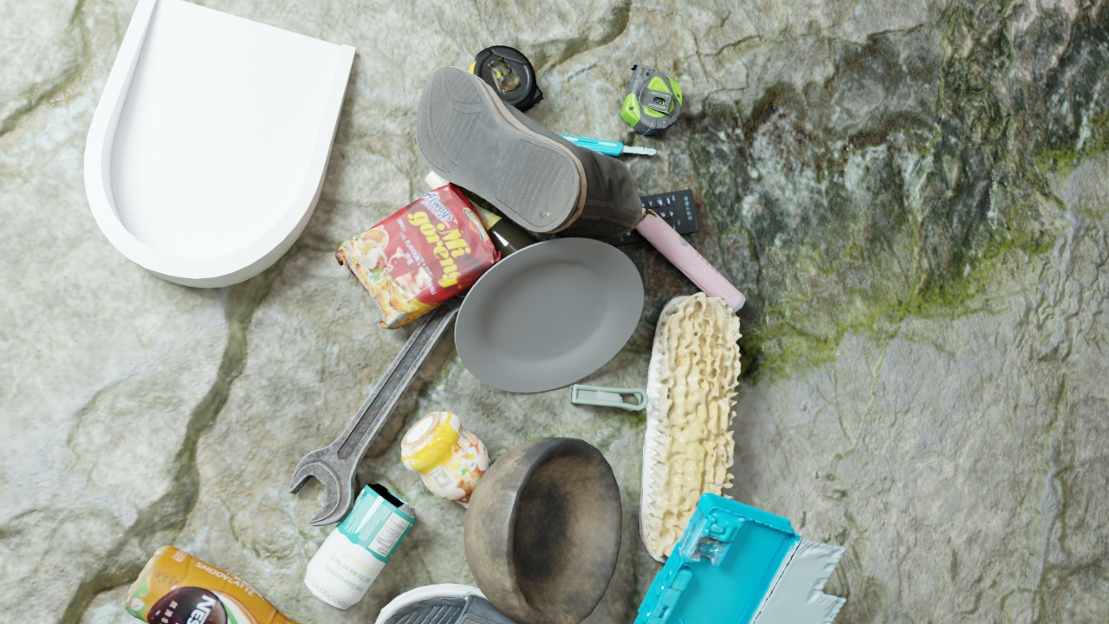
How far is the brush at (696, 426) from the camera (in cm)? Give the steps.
Edges: (684, 296), (663, 562)
Real span across the view: about 26.0 cm
Span in pixels = sqrt((684 - 663)^2 + (562 - 296)^2) = 267 px
Focal length: about 800 px
Distance = focal length * real span / span in pixels = 800 * 26.0 / 267 = 77.9 cm
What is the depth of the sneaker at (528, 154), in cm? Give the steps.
Edges: (420, 100), (635, 226)
Real span across the view: about 22.7 cm
Span in pixels = sqrt((635 - 420)^2 + (226 - 100)^2) = 249 px
Distance = focal length * real span / span in pixels = 800 * 22.7 / 249 = 72.9 cm
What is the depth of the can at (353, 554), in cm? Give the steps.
Edges: (395, 496), (321, 600)
Real span across the view: about 11.1 cm
Span in pixels = sqrt((395 - 321)^2 + (600 - 496)^2) = 128 px
Distance = focal length * real span / span in pixels = 800 * 11.1 / 128 = 69.4 cm
